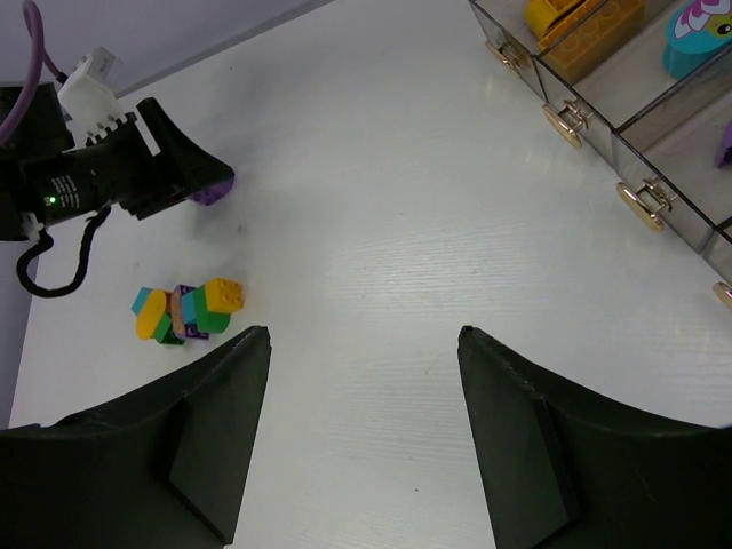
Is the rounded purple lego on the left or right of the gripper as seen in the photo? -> Left.
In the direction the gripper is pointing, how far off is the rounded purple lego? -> 33.1 centimetres.
